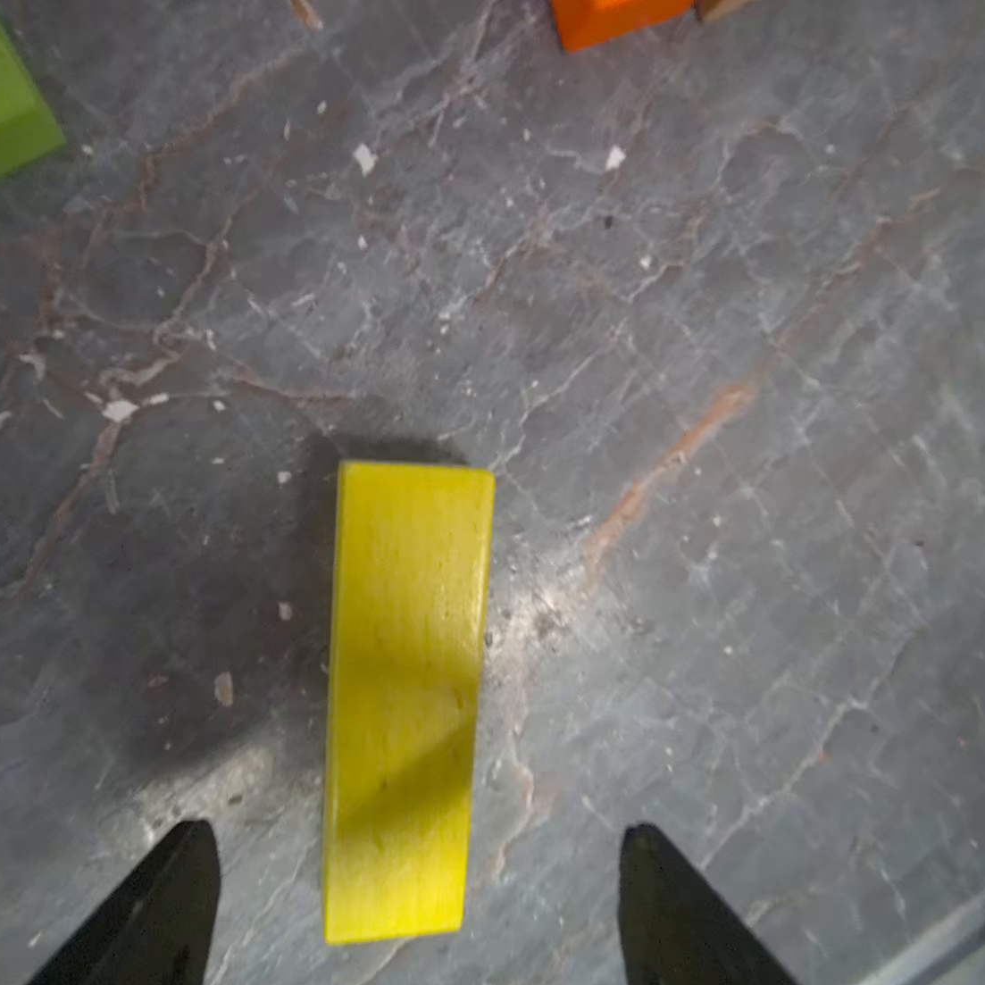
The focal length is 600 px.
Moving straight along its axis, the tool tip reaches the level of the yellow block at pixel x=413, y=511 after 0.036 m.
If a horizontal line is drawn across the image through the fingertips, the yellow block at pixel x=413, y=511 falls above it.
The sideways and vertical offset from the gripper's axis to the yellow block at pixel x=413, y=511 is 0.001 m to the right and 0.040 m up.
